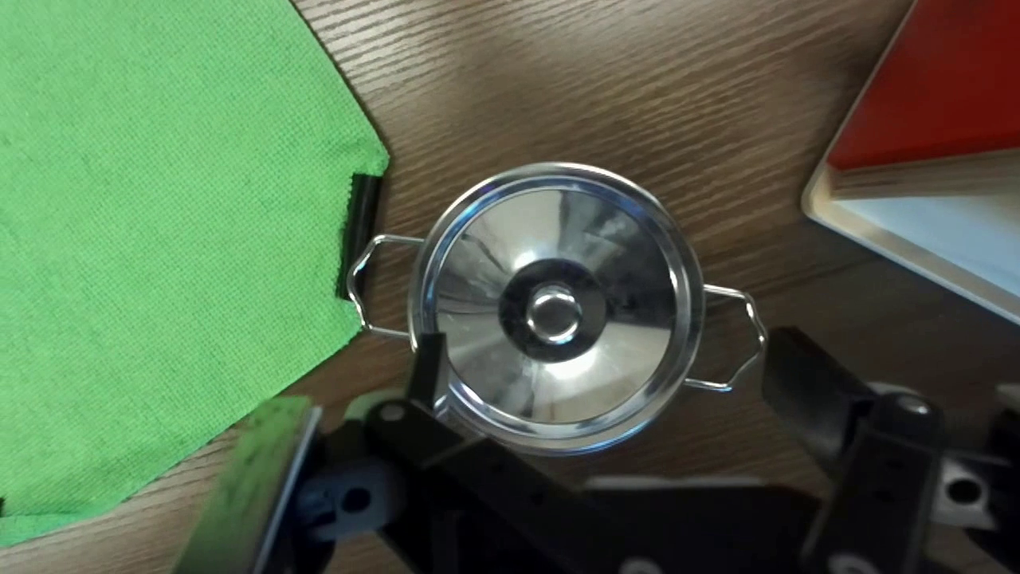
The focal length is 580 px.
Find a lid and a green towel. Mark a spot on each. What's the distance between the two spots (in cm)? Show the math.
Lid: at (558, 285), depth ≈ 21.5 cm
Green towel: at (189, 138), depth ≈ 23.3 cm
Offset in the image plane ≈ 15.7 cm
Depth offset = 23.3 - 21.5 = 1.8 cm
Straight-line distance = √(offset in the image plane² + depth offset²) = √(15.7² + 1.8²) = 15.8 cm
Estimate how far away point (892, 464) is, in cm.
9.1
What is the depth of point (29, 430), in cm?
25.9
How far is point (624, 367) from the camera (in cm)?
21.6
